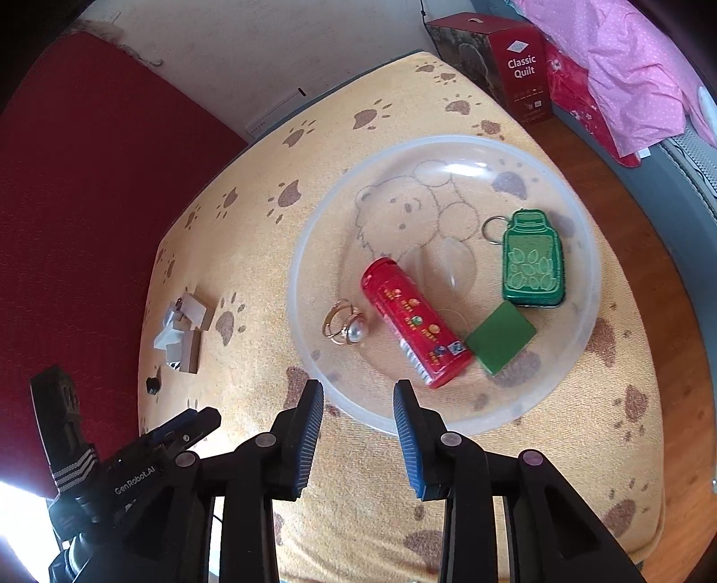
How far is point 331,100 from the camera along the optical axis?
352mm

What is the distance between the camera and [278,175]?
34.4cm

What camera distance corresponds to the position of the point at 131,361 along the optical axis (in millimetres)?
473

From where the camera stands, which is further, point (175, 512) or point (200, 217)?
point (200, 217)

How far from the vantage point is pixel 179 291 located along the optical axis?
16.49 inches

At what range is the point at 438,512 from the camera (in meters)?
0.150

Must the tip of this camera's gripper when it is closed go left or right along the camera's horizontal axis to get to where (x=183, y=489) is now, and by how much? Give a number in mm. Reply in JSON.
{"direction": "left", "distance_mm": 46}

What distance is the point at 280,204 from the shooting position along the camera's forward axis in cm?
31.7

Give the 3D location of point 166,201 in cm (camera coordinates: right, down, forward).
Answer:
(-66.5, -39.3, 71.3)

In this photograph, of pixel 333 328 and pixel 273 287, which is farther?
pixel 273 287

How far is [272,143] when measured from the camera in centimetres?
39.3

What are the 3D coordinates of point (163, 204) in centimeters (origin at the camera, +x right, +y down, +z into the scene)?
(-66.0, -37.3, 69.7)

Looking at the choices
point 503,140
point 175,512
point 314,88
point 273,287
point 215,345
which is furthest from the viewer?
point 314,88

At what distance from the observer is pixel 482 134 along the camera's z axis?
206mm

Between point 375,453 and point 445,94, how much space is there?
383 millimetres

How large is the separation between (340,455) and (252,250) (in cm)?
25.8

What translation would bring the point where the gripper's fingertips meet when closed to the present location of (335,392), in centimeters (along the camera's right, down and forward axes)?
(-1.7, 1.3, 4.7)

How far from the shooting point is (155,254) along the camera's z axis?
0.625 m

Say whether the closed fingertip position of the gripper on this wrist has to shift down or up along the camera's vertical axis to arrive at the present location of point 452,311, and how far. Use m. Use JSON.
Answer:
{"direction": "up", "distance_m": 0.040}

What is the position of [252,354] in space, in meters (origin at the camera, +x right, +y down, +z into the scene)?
(-0.114, 0.041, 0.273)

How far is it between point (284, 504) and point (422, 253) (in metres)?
0.255

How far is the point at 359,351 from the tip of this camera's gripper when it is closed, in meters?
0.084

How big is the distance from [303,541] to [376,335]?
0.205 m

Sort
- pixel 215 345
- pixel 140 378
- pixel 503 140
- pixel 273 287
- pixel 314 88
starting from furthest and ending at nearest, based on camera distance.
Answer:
pixel 314 88 > pixel 140 378 > pixel 215 345 > pixel 273 287 > pixel 503 140

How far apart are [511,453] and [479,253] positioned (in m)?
0.140

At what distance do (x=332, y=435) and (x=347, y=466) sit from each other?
0.093ft

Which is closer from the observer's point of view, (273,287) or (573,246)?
(573,246)
